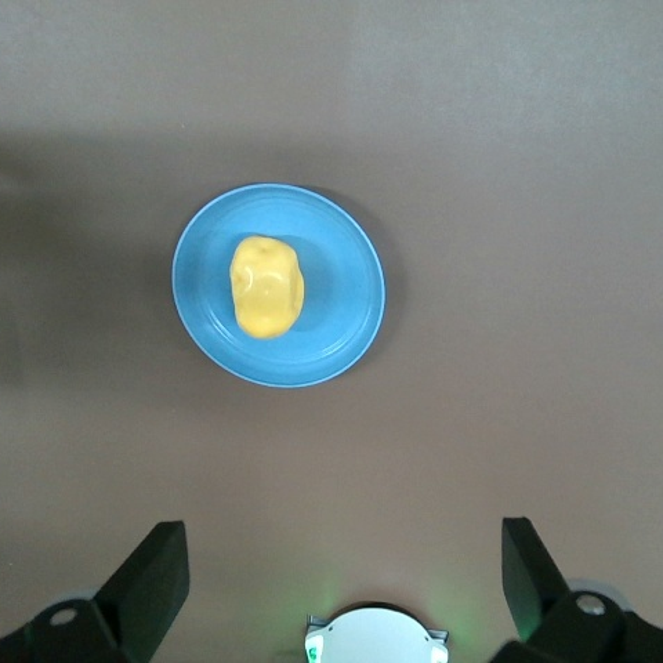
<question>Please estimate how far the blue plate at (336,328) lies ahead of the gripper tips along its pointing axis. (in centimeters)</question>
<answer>36.9</answer>
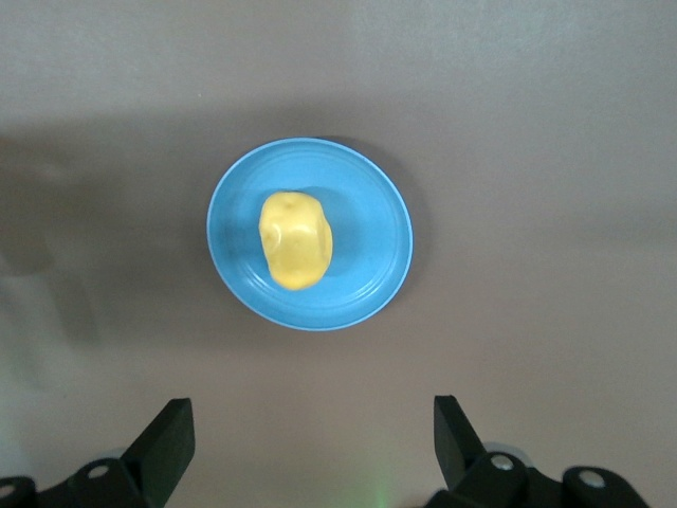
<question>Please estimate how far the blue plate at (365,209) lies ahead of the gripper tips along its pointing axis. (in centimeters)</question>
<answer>23.7</answer>
